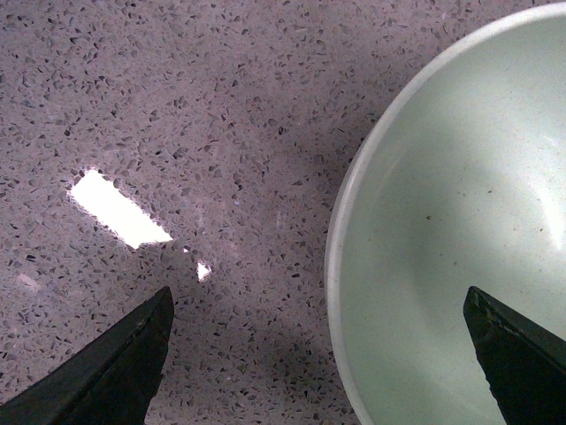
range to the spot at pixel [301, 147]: 13 cm
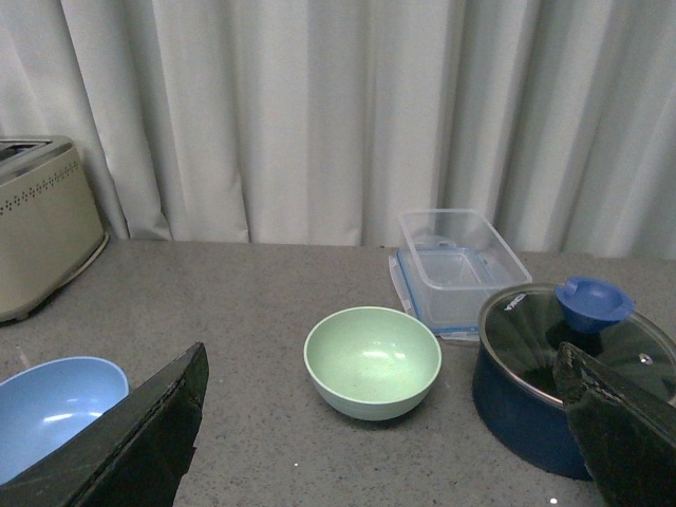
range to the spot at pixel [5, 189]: 49 cm
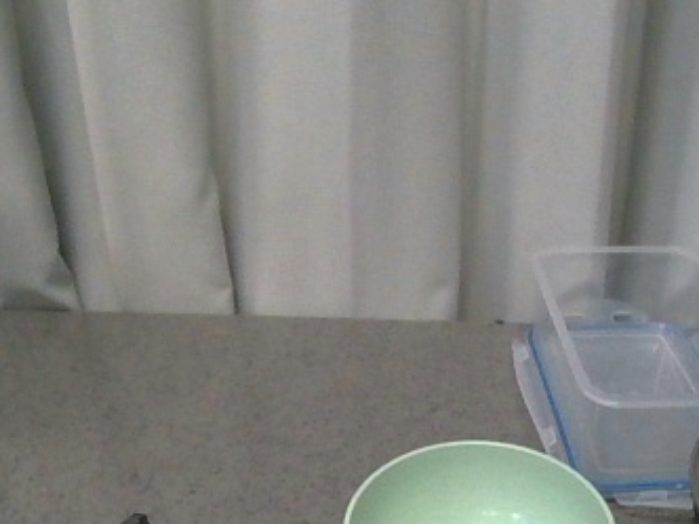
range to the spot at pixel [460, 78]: 62 cm
